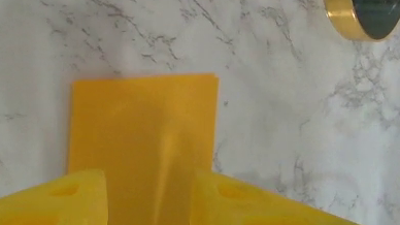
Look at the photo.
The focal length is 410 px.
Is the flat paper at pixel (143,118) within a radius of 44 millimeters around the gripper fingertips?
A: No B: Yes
A
